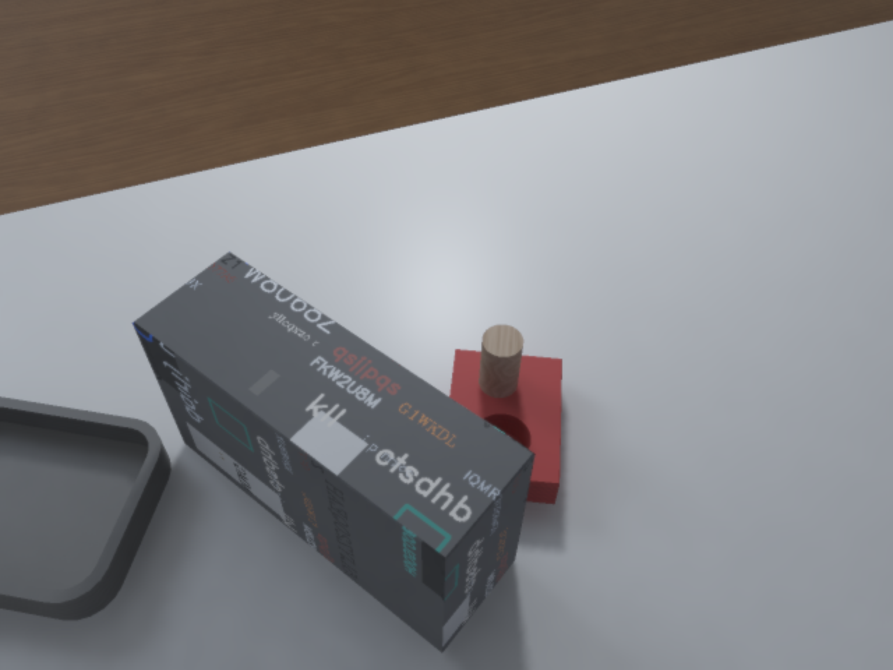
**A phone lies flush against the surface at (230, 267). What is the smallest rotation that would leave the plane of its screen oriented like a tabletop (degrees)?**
Approximately 0 deg.

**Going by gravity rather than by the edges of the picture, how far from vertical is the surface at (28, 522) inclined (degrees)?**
Approximately 90 deg.

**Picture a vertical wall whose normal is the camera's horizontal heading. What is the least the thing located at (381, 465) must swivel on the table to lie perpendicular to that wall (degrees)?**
Approximately 53 deg.

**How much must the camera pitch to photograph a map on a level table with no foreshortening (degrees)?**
Approximately 39 deg.

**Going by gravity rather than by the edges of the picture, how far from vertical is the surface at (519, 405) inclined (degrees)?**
Approximately 90 deg.

